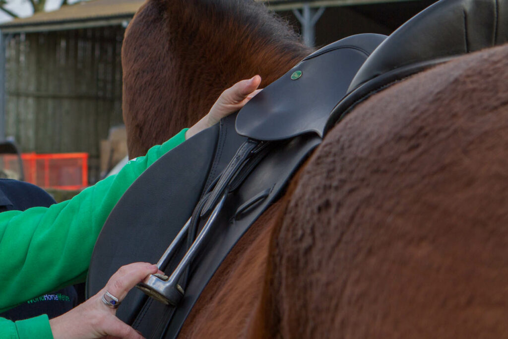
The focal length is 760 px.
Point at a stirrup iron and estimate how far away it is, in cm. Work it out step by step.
Position in the image: (171, 282)
Edge pixels: (154, 298), (226, 192)
Apparent span = √((226 - 154)² + (298 - 192)²) = 128 px
Actual span ≈ 14.5 cm
Depth = focal length × actual span / apparent span = 760 × 14.5 / 128 = 86.1 cm
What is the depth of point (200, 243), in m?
0.88
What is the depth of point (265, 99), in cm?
96.1
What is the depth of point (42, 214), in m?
1.02
